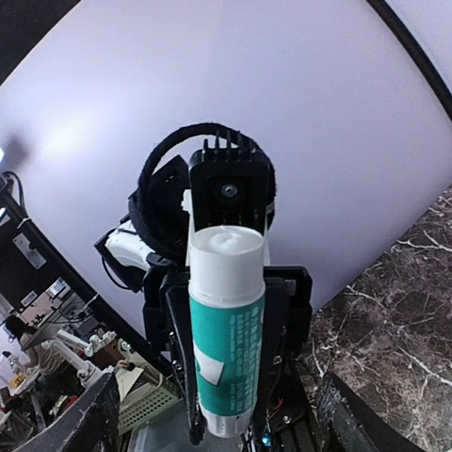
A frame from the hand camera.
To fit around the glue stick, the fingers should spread 2 cm.
